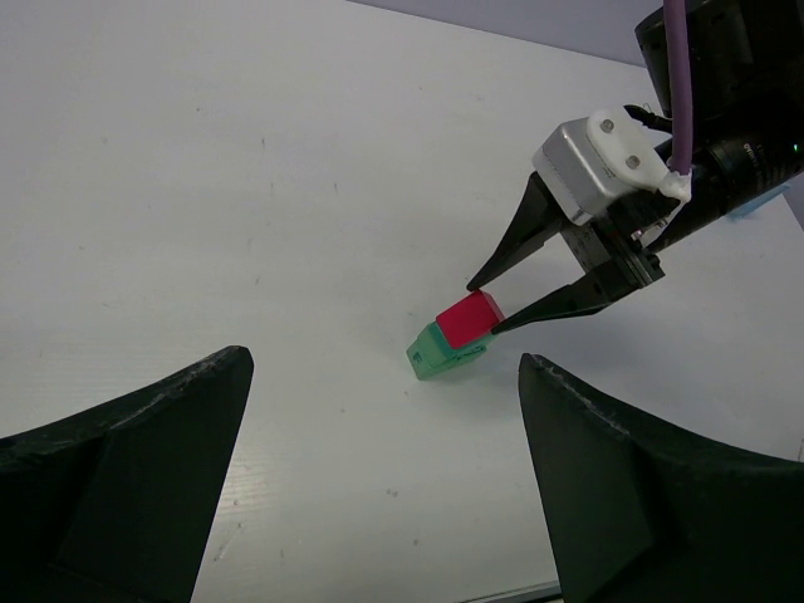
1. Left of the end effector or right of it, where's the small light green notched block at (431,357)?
Right.
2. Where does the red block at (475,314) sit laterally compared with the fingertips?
Right by 6.0 cm.
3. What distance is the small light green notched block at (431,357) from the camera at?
40.7 cm.
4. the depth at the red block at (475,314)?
37.0 cm.
